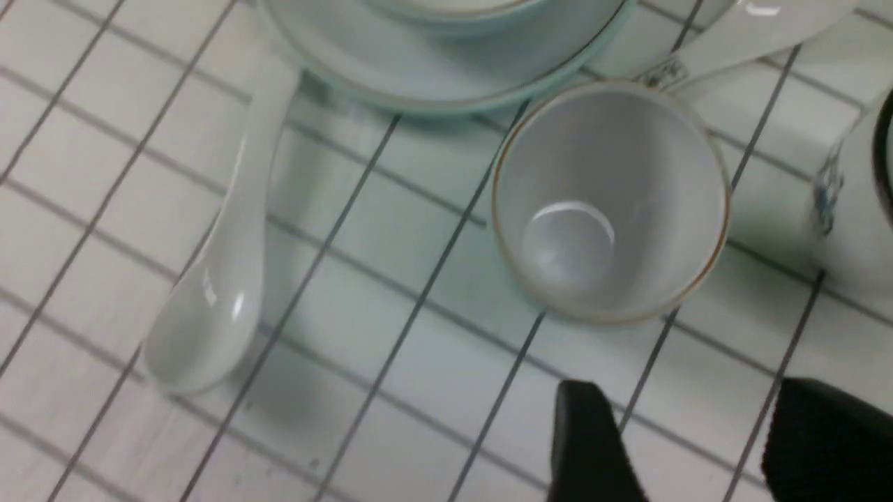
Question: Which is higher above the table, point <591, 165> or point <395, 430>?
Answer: Point <591, 165>.

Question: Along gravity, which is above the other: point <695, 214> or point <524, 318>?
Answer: Point <695, 214>.

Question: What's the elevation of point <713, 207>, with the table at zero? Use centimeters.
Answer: 7.2 cm.

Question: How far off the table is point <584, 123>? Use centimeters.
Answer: 6.1 cm.

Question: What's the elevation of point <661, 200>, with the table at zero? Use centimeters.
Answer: 4.7 cm.

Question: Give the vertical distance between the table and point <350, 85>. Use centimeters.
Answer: 1.7 cm.

